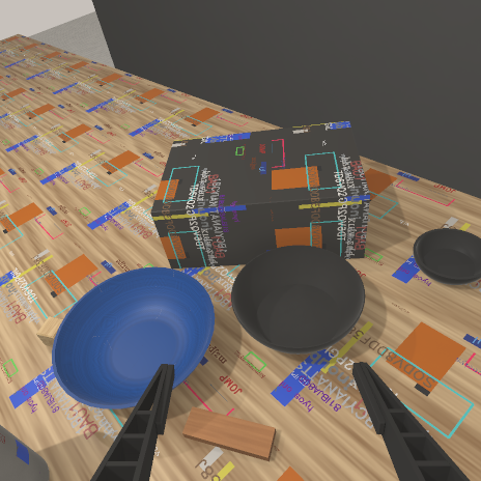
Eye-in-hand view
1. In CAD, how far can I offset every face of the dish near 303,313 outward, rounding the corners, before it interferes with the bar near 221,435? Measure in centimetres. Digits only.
6.2
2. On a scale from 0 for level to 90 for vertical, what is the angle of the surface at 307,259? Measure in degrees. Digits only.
66
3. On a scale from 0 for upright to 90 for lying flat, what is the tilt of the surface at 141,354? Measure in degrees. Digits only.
90
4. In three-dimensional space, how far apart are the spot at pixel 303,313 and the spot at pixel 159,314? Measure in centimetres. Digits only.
15.2
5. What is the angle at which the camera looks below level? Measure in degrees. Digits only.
43
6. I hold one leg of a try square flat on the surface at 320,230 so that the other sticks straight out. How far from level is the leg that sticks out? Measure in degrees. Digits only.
0
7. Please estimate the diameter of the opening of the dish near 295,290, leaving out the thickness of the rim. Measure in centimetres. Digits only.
12.2
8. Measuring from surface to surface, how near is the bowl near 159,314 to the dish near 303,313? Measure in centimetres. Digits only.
1.8
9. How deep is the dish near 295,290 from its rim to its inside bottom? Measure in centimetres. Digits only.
3.9
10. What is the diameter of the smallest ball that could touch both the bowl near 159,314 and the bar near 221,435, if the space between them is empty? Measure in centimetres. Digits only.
2.2
